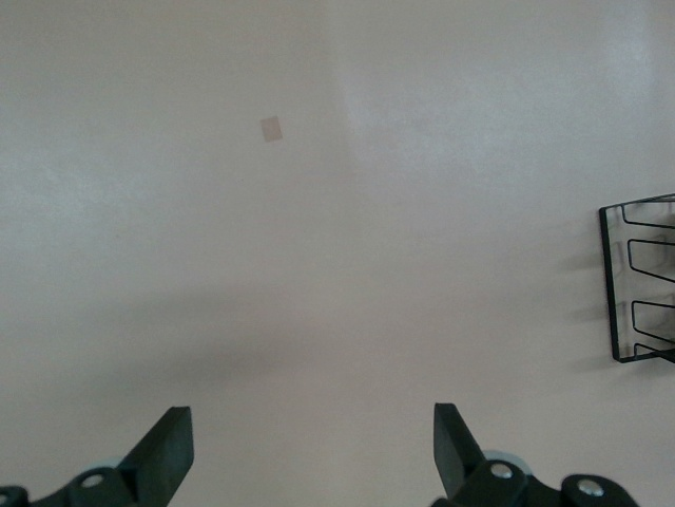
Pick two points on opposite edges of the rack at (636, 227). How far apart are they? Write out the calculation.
True size ≈ 22.9 cm
Edge pixels: (637, 201), (637, 359)
Size in pixels = 359 − 201 = 158 px
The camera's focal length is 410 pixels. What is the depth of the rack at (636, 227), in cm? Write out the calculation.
Depth = focal length × true size ÷ size in pixels = 410 × 22.9 ÷ 158 = 59.4 cm
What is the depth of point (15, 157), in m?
0.534
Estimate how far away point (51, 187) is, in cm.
54.0
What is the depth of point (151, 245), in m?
0.553
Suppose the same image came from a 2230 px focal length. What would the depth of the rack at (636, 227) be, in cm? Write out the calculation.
Depth = focal length × true size ÷ size in pixels = 2230 × 22.9 ÷ 158 = 323.2 cm
